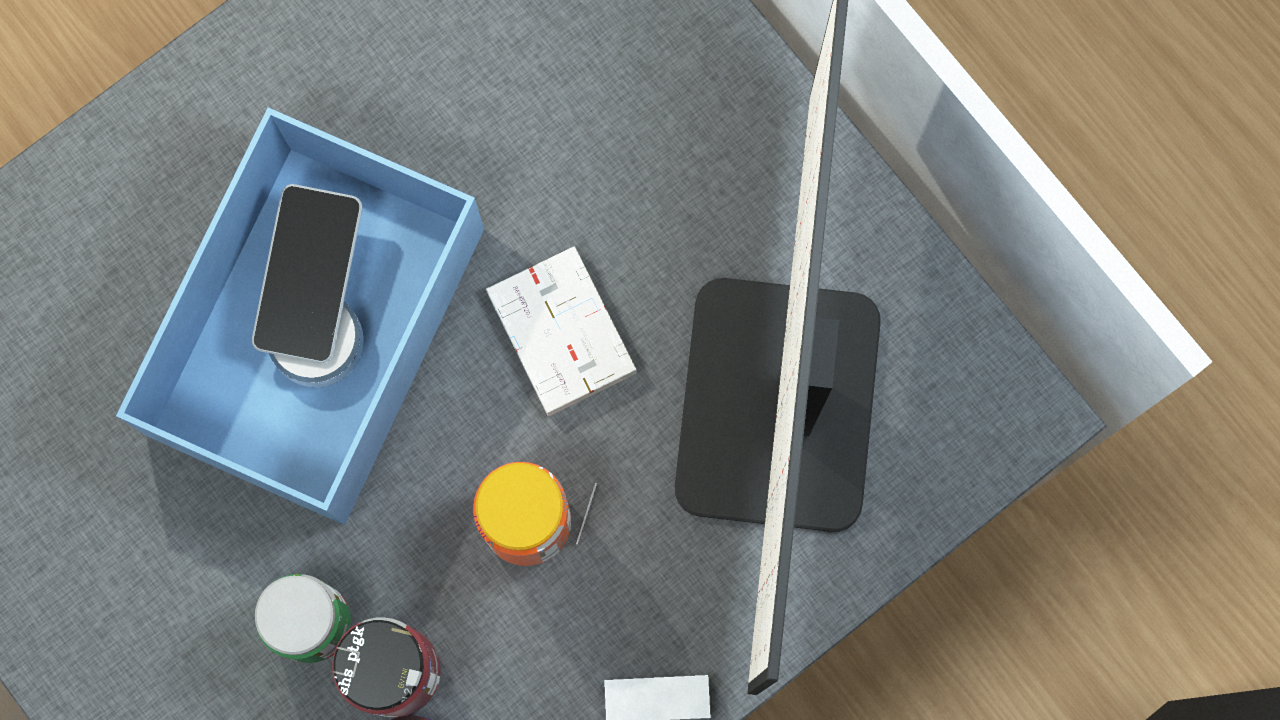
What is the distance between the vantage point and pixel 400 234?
212.4 centimetres

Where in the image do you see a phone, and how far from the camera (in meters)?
[307,273], 2.061 meters

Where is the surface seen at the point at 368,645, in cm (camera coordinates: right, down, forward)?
(-22.6, 23.8, 192.2)

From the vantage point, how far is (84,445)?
2.094 m

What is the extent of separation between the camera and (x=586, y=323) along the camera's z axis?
2088 millimetres

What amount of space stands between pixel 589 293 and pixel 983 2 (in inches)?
38.58

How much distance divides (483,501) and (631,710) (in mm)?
239

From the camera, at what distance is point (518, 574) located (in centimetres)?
207.2

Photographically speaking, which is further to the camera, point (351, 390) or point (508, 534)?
point (351, 390)

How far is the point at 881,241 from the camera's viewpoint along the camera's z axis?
2124 mm

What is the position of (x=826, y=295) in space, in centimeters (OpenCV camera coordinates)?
(17.0, -5.9, 210.5)

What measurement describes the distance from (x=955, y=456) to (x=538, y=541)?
0.403 metres

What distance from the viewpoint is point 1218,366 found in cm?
278.1

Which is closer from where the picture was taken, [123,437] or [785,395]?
[785,395]

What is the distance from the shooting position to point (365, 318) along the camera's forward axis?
6.923 feet

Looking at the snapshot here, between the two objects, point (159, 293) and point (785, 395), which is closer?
point (785, 395)

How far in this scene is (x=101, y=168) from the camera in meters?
2.139

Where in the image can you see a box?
(561, 331)

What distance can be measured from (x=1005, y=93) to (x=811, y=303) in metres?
1.244
